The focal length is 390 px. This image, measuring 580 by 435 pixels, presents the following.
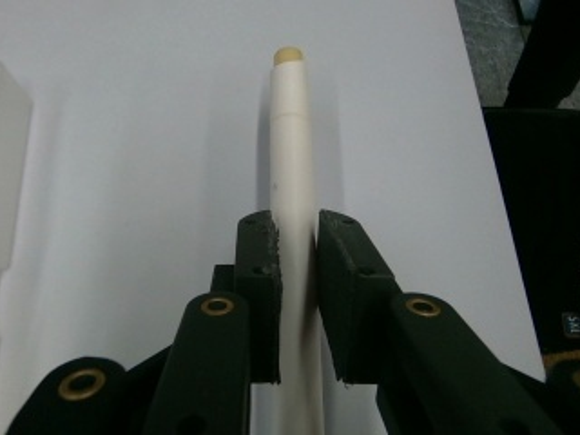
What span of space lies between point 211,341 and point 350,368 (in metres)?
0.03

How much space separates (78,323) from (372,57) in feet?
0.48

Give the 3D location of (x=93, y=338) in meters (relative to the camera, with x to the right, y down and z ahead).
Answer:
(-0.060, 0.037, 0.115)

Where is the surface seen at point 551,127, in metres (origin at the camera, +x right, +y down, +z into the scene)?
(0.175, -0.060, 0.276)

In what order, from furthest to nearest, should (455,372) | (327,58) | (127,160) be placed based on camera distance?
(327,58)
(127,160)
(455,372)

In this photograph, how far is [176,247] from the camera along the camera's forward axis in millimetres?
127

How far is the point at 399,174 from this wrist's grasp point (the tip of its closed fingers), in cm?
5.0

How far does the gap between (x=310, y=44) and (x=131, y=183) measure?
0.304 feet

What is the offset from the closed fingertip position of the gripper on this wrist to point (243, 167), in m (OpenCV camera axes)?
(-0.018, -0.024, 0.026)

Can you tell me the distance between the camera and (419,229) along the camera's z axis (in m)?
0.13

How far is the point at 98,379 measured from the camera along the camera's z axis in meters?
0.06

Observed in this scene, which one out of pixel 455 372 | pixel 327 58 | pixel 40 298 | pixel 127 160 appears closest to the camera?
pixel 455 372

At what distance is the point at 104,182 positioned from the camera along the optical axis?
13.6 centimetres

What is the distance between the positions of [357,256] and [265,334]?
0.077 feet

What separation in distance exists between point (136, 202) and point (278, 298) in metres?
0.08

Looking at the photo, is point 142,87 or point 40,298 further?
point 142,87

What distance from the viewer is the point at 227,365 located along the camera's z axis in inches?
2.17

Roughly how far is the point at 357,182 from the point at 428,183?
24mm

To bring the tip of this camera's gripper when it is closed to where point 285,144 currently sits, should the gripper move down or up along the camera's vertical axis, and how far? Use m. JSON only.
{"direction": "up", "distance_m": 0.025}

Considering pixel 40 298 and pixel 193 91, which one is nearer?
pixel 40 298

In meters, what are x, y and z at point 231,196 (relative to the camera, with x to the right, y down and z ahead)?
(-0.021, -0.007, 0.135)

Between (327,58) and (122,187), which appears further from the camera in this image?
(327,58)

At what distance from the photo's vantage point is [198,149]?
142 mm

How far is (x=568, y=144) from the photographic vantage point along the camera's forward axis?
0.27 m

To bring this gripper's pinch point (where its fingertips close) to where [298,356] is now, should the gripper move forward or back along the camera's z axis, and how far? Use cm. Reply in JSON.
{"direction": "back", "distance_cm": 2.9}

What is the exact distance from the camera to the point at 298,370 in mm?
83

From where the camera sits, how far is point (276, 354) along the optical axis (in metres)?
0.08
